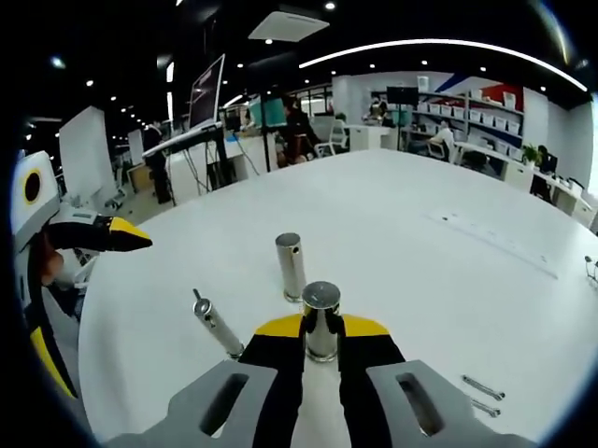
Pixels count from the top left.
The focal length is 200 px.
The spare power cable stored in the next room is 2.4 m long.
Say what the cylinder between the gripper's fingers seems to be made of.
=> Shiny silver metal
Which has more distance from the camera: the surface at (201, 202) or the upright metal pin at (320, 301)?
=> I think the surface at (201, 202).
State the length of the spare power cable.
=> The spare power cable is 2.4 m long.
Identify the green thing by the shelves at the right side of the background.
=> It is a leafy green plant.
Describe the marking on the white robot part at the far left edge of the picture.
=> It has a dark round spot with a yellow-orange centre.
